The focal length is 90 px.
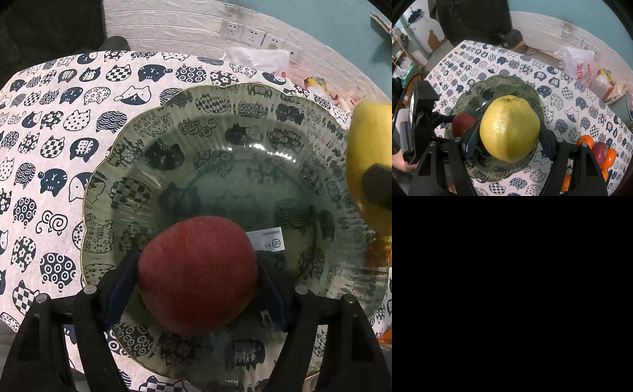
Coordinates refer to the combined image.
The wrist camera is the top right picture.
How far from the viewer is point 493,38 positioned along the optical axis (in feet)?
2.25

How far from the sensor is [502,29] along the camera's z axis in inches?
26.99

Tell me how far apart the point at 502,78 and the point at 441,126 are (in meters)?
0.25

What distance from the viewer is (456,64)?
0.39m

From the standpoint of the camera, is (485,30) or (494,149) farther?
(485,30)

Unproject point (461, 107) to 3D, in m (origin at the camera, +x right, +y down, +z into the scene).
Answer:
(-0.150, 0.031, 0.272)

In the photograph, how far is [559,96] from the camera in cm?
21.6

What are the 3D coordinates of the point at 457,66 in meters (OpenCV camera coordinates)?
(-0.242, -0.146, 0.377)

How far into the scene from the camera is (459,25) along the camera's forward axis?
0.43m

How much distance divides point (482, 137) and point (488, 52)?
1.188ft

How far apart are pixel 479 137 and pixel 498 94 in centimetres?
18.1

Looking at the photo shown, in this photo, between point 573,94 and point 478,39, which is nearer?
point 573,94

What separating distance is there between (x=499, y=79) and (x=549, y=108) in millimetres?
156

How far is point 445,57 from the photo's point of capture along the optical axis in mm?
418

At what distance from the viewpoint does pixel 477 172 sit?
0.525 ft

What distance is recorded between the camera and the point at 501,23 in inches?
24.89

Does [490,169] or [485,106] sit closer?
[490,169]

